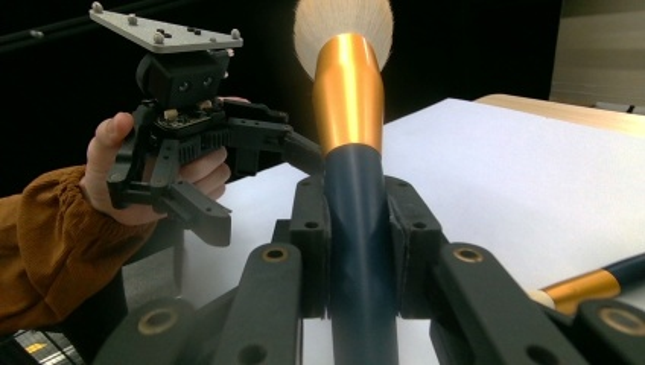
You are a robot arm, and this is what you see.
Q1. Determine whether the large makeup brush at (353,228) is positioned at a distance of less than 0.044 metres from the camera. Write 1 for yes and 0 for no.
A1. 0

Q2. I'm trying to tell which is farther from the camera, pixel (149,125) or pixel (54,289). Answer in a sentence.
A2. My answer is pixel (54,289).

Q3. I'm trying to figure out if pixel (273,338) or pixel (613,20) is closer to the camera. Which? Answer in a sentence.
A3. Pixel (273,338) is in front.

